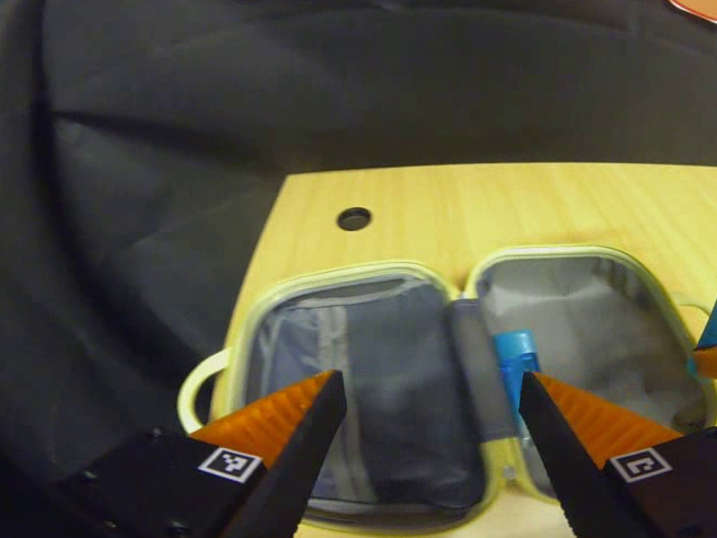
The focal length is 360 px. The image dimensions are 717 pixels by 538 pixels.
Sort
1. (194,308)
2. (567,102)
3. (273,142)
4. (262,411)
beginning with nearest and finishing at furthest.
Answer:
(262,411), (567,102), (273,142), (194,308)

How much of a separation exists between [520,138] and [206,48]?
20.01 inches

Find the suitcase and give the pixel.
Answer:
(259, 295)

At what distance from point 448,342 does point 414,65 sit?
0.385 metres

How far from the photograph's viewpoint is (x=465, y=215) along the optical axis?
1.659 ft

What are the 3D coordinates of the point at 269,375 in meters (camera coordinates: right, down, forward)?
(-0.091, 0.119, 0.328)

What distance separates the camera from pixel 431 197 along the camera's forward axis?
0.543 meters

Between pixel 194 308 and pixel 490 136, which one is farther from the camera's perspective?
pixel 194 308

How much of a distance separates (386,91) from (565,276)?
1.185 feet

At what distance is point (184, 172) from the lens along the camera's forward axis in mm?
567

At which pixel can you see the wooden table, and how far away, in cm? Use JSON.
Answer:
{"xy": [522, 207], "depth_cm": 49.8}

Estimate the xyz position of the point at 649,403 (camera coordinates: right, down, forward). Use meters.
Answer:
(0.272, 0.168, 0.234)

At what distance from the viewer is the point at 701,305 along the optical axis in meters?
0.298

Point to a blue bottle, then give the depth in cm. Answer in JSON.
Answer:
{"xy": [512, 356], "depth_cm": 27.1}

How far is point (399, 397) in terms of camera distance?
303 millimetres

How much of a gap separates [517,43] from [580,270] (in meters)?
0.343

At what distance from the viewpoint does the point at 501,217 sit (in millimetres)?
490

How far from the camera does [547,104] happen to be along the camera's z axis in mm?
404

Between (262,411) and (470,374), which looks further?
(470,374)

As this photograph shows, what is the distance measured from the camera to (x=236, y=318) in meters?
0.436
